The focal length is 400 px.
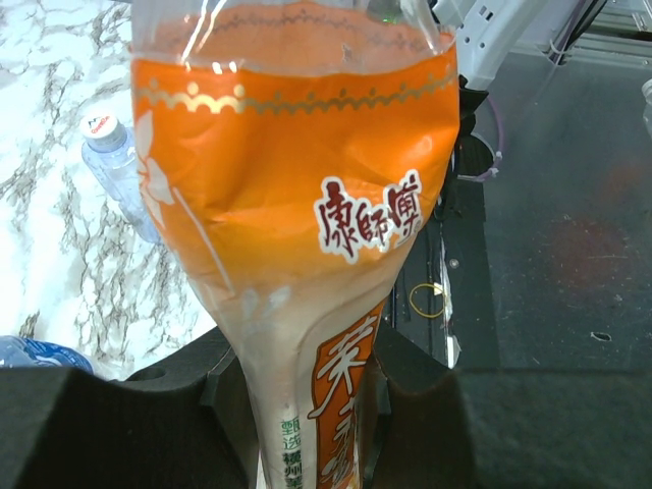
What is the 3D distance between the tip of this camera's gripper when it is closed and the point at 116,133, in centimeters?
29.1

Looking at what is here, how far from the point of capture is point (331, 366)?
0.08m

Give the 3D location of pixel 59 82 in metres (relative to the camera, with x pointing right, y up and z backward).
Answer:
(-0.408, 0.253, -0.597)

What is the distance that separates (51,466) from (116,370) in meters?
0.45

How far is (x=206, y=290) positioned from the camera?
6.3 centimetres

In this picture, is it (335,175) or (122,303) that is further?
(122,303)

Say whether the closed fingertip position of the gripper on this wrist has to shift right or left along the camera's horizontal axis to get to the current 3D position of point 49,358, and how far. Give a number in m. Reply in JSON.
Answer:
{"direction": "left", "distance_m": 0.197}

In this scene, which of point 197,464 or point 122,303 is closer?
point 197,464

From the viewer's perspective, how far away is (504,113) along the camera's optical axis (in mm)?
652

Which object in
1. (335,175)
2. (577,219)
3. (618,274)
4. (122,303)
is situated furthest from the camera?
(577,219)

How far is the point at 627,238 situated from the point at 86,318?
2.326 feet

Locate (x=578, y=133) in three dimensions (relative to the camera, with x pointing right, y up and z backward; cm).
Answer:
(40.5, 18.8, -64.4)

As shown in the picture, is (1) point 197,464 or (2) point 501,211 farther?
(2) point 501,211

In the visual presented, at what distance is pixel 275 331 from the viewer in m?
0.07

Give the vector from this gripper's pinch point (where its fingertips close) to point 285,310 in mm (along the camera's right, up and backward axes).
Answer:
(0, 9, 85)

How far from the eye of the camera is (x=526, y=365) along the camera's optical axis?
0.47m

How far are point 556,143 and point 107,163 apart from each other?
63.2 cm

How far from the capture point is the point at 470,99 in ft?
1.53

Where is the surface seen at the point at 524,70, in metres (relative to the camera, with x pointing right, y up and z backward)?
(0.346, 0.317, -0.703)

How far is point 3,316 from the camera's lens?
0.44m

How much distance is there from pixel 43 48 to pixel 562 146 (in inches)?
32.98

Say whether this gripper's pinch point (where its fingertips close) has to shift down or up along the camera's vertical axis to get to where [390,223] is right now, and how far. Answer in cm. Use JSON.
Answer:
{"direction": "up", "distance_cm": 2.3}

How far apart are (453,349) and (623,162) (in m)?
0.44

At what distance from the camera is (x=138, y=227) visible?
461mm

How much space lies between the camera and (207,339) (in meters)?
0.10

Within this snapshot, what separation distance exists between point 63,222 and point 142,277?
13.0cm

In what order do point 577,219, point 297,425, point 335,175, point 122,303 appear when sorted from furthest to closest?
point 577,219 → point 122,303 → point 297,425 → point 335,175
